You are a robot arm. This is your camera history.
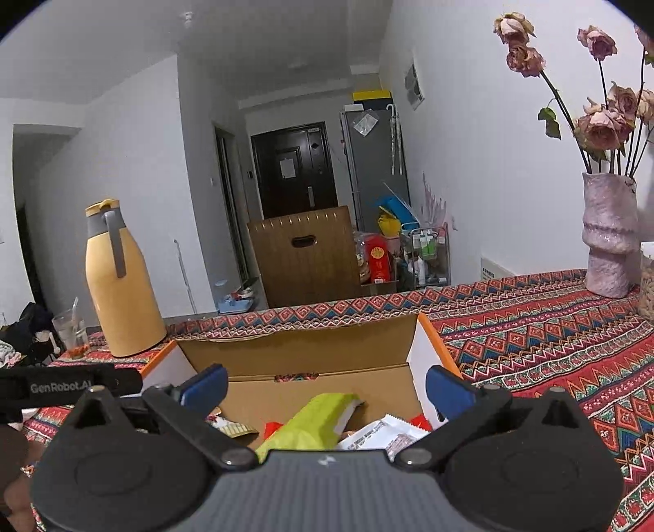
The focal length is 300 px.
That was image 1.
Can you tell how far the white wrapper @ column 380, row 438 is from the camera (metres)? 0.20 meters
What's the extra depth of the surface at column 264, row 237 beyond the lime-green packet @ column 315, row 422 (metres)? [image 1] 0.87 meters
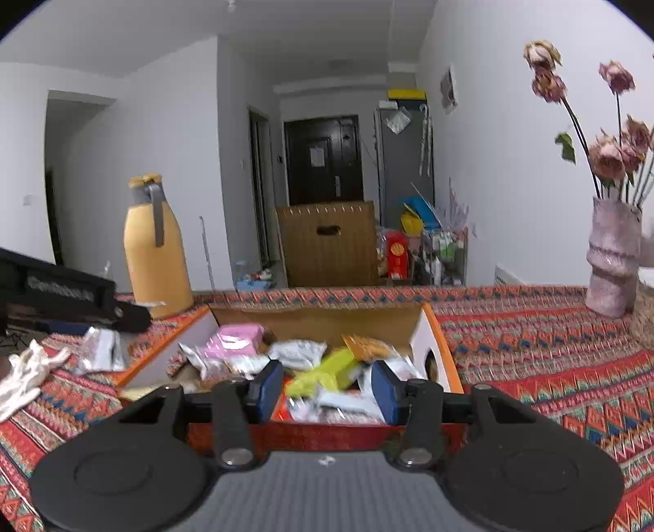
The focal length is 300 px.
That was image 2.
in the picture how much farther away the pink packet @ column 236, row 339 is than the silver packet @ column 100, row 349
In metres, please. 0.23 meters
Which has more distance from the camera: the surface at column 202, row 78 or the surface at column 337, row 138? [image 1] the surface at column 337, row 138
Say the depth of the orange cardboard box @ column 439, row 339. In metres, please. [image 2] 0.30 meters
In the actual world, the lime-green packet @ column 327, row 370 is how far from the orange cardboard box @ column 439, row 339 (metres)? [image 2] 0.12 meters
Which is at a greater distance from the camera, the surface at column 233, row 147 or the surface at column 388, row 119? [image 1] the surface at column 233, row 147
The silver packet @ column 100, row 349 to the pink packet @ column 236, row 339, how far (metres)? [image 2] 0.24 meters
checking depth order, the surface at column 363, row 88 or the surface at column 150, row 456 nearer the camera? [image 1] the surface at column 150, row 456
